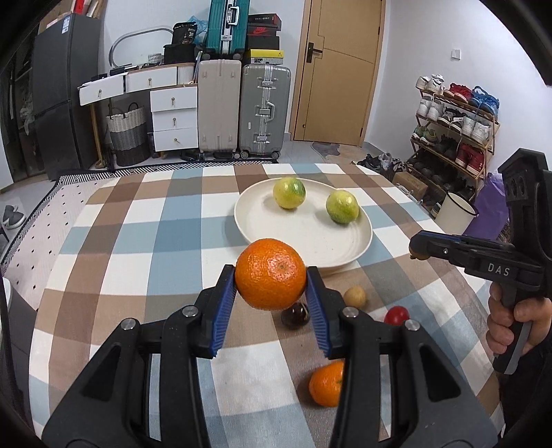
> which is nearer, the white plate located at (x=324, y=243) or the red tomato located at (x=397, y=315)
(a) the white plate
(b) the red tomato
(b)
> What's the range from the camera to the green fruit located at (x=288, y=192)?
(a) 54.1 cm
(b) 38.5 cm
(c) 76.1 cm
(b)
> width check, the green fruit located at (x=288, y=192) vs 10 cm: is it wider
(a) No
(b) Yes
(a)
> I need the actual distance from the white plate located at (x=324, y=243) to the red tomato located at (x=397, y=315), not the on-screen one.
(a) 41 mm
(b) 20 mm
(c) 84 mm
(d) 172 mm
(d)
